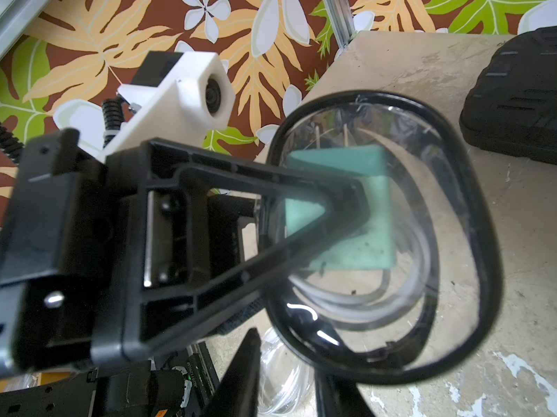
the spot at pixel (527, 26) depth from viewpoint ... 0.351 metres
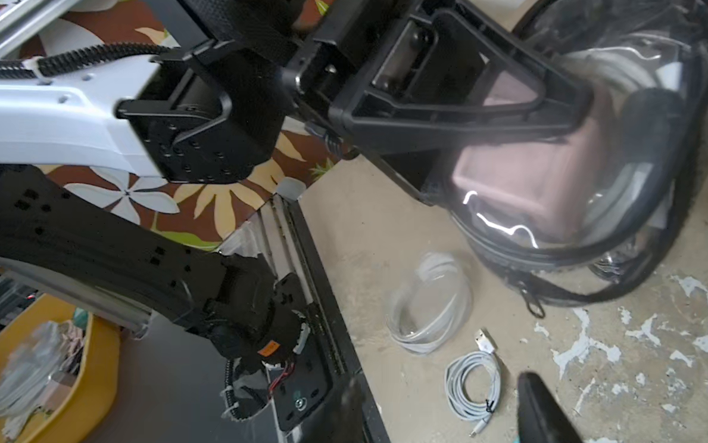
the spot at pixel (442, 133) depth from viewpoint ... 0.129 metres
